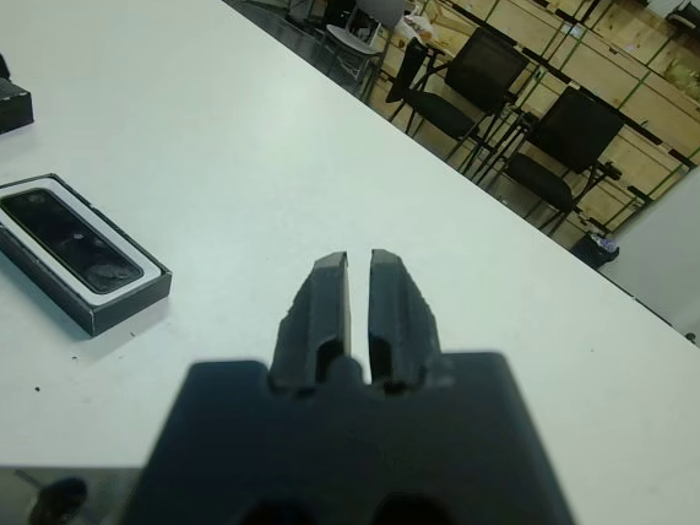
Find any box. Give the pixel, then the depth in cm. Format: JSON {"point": [69, 256], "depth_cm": 20.1}
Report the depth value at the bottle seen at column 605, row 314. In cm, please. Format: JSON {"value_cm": null}
